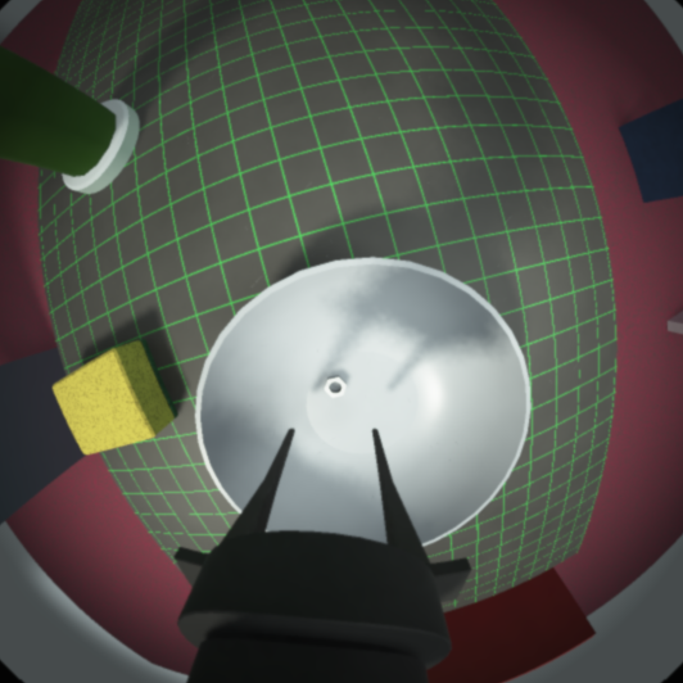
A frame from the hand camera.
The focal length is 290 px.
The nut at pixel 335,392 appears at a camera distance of 0.196 meters.
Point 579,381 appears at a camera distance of 0.206 meters.
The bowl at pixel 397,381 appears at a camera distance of 0.199 meters.
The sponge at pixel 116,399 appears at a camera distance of 0.165 meters.
